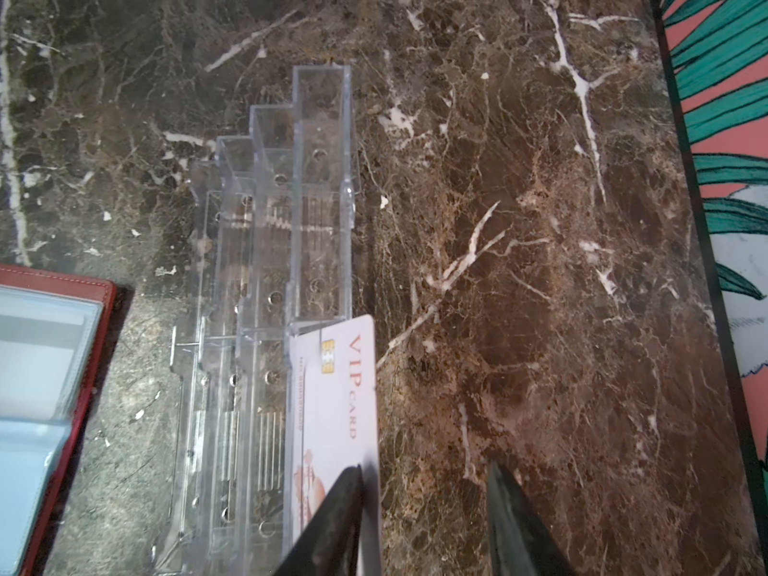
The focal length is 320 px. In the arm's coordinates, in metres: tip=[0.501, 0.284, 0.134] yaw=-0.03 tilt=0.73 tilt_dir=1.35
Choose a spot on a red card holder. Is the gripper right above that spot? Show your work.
Red card holder: pixel (63, 284)
Where the gripper would land: (392, 430)
Gap right in the image: about -0.194 m
Gap up in the image: about 0.076 m
Image right, in the arm's axes = (cos(yaw), sin(yaw)) = (cos(-0.03), sin(-0.03)) = (1.000, -0.030)
Image up, in the arm's axes = (-sin(yaw), cos(yaw)) = (0.030, 1.000)
Move = gap right * image right + gap up * image up = -0.194 * (1.000, -0.030) + 0.076 * (0.030, 1.000) = (-0.192, 0.082) m
Target = tip + move = (0.501, 0.284) + (-0.192, 0.082) = (0.309, 0.366) m
Length of the move = sqrt((-0.192)^2 + 0.082^2) = 0.209 m
Lined up (within 0.02 m)? 0.209 >= 0.02, so no
